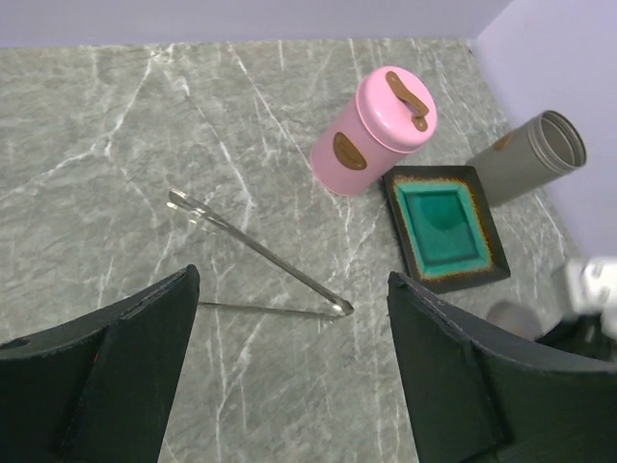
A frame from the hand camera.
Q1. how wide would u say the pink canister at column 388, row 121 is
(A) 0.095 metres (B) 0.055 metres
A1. (A)

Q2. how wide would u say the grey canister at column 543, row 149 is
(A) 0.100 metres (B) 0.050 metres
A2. (A)

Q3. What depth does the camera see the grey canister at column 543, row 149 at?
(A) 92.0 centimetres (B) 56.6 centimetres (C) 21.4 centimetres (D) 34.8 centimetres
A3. (B)

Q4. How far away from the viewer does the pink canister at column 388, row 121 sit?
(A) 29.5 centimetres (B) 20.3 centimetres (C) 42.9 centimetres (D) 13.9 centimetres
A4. (C)

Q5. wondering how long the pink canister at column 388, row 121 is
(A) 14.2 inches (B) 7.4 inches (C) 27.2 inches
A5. (B)

